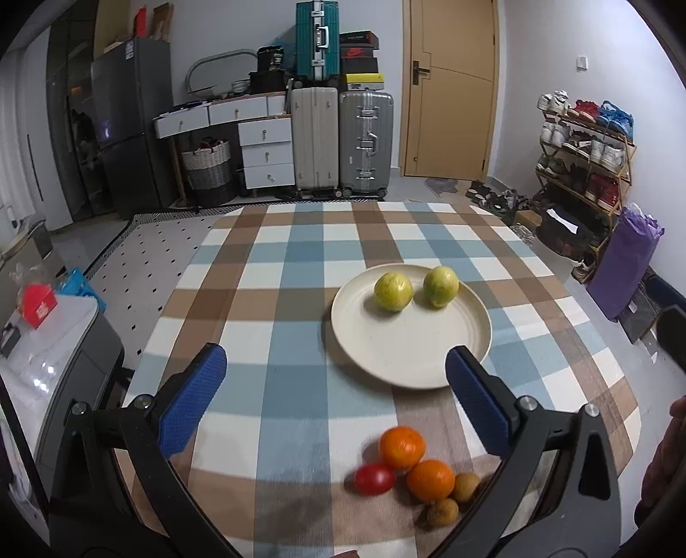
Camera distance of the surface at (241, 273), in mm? Around 404 mm
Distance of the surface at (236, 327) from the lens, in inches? Around 12.4 in
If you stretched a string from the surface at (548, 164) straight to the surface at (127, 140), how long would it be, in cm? Around 288.0 cm
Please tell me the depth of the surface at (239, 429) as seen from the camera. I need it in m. Around 0.208 m
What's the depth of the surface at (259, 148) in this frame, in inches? Around 61.1 in
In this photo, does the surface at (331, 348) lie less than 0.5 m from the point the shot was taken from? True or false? True
